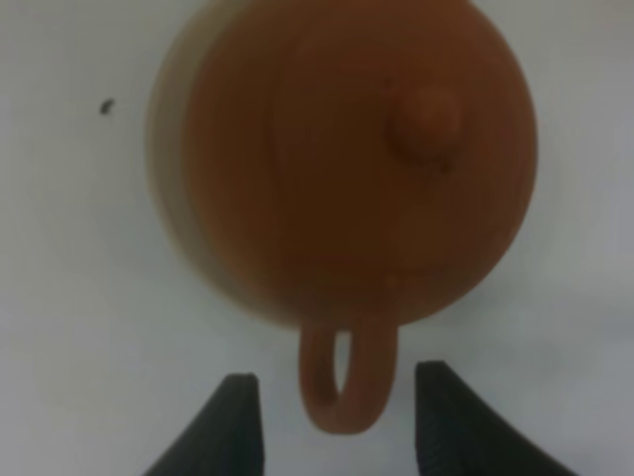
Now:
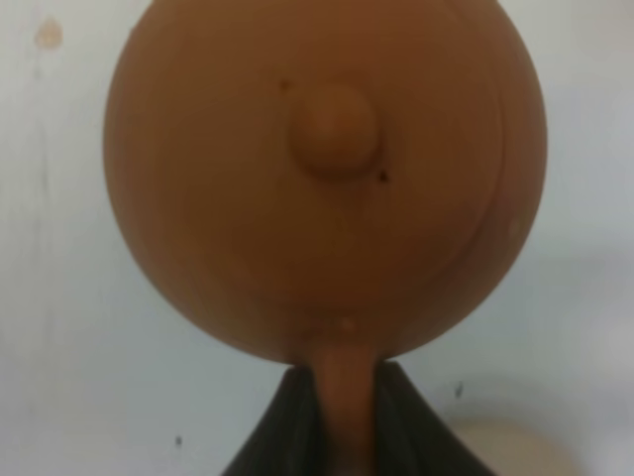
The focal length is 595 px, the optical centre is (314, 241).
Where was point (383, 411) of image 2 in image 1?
on the gripper
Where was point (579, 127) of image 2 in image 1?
out of view
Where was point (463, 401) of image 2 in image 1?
out of view
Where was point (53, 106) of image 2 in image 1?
out of view
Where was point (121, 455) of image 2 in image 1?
out of view
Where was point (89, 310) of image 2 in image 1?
out of view
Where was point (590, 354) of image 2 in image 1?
out of view
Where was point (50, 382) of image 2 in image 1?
out of view
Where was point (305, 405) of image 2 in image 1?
on the gripper
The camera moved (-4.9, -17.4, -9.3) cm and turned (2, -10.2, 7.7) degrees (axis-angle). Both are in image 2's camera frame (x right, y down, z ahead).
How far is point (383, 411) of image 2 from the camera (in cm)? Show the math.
In image 1: it moves with the camera, so can't triangulate
Depth by eye ≈ 9.6 cm
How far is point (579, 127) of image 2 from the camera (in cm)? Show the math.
In image 1: out of view, so can't triangulate
Depth by eye ≈ 28.8 cm
